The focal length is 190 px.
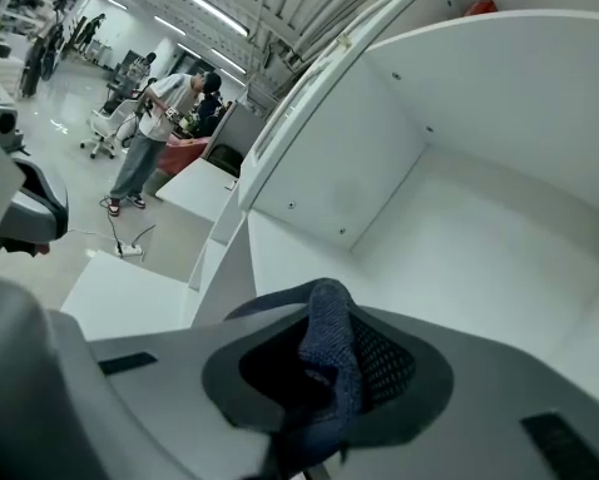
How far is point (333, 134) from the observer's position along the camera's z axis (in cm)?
26.6

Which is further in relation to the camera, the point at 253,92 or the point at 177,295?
the point at 253,92

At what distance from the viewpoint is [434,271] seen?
0.26m

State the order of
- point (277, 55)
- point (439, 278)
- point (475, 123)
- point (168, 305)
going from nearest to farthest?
1. point (475, 123)
2. point (439, 278)
3. point (168, 305)
4. point (277, 55)

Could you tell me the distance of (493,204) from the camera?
19.5 centimetres

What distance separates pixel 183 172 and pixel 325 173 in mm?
1552

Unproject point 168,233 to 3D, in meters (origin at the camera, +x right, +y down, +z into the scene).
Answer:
(-0.822, -0.019, 1.114)

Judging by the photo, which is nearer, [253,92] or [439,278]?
[439,278]

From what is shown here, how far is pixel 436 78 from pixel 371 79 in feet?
0.37

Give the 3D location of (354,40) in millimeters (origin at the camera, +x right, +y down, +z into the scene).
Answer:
(73, -316, 195)

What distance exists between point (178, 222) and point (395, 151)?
123.4cm

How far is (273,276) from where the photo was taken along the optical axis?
0.20 m

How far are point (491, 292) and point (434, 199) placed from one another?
0.19 metres

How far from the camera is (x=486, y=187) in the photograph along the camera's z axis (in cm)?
20.6

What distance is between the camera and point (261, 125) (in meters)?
2.15

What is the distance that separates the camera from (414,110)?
0.25 m

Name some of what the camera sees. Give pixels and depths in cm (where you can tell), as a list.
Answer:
- bare shelf board (479, 255): 20.5 cm
- cloth (328, 354)

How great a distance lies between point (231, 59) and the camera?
3.14 m
